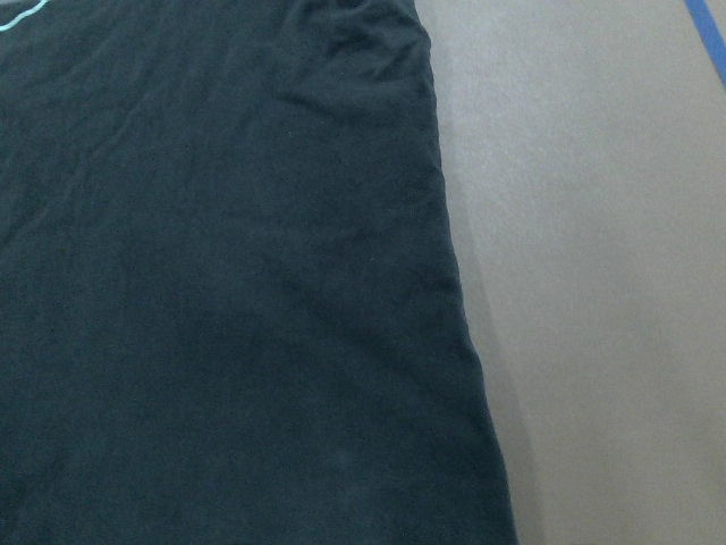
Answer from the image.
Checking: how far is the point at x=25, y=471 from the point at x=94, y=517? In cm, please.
4.1 cm.

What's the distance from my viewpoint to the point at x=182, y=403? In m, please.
0.230 m.

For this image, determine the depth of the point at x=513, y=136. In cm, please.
26.4 cm.

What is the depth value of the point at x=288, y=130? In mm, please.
280 mm.

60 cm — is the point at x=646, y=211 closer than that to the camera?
Yes.

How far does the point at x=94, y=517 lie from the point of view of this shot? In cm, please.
21.6 cm.

